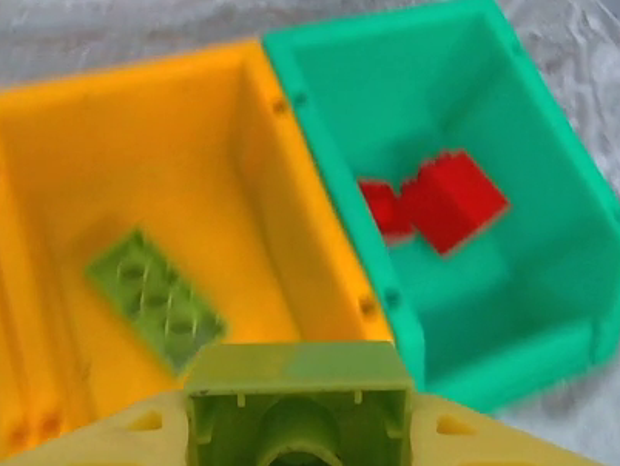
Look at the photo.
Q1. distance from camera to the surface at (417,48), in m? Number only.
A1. 0.289

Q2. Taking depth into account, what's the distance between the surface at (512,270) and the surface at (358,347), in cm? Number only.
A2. 25.1

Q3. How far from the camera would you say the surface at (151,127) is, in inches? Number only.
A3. 10.4

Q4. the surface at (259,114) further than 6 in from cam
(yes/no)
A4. Yes

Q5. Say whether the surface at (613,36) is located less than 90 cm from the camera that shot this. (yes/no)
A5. Yes

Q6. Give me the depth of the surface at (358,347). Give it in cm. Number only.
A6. 9.1

